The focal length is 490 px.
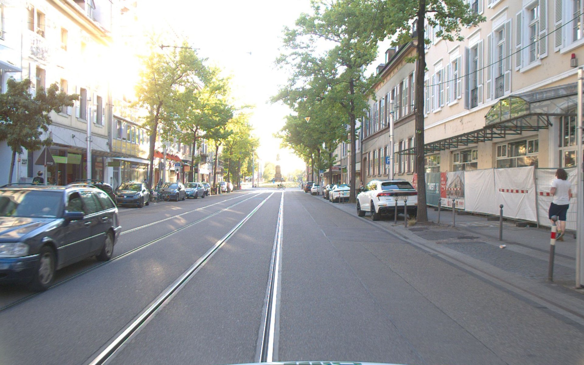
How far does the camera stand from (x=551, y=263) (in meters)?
9.71

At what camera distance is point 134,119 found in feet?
148

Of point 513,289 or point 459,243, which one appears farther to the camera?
point 459,243

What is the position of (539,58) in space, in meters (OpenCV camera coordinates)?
(8.95, -4.24, 18.12)

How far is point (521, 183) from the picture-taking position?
56.9 feet

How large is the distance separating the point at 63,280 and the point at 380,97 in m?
43.1

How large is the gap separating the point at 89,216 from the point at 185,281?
206 cm

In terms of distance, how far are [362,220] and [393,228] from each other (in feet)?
12.6

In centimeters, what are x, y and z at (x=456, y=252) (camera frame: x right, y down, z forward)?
(380, 164, 1168)

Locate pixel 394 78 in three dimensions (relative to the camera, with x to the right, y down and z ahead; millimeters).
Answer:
(8302, -8140, 41624)

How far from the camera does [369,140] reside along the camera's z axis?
175ft

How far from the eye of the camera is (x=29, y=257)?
6.71 metres

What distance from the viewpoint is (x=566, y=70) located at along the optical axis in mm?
16244

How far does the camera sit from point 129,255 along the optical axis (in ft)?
32.5

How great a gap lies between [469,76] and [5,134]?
20.5m

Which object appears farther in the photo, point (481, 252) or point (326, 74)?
point (326, 74)

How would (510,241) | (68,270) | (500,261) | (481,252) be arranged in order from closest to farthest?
(68,270) → (500,261) → (481,252) → (510,241)

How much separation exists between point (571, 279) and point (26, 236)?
841cm

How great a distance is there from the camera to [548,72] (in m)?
17.3

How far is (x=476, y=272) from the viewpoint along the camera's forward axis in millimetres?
8999

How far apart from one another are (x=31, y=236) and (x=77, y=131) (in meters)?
27.8

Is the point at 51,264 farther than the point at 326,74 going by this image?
No

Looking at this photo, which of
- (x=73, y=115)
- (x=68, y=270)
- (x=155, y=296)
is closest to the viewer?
(x=155, y=296)
